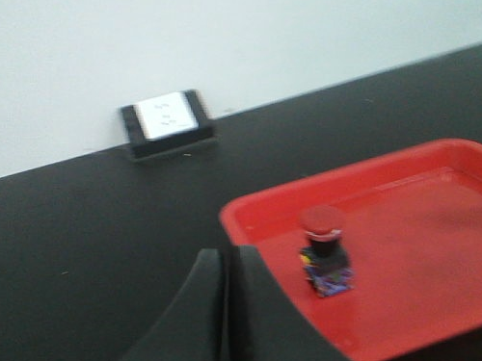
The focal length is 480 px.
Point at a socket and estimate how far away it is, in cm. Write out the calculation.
Location: (168, 121)
Opposite edges: (127, 133), (205, 111)
Size in the image = √((205 − 127)² + (133 − 111)²) = 81 px
Physical size ≈ 14.2 cm
Distance from the camera = focal length × physical size ÷ size in the image = 480 × 14.2 ÷ 81 = 84.1 cm
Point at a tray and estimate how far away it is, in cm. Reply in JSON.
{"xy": [444, 270], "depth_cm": 44.2}
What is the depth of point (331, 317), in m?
0.417
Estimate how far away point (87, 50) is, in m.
0.811
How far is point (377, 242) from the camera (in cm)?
49.6
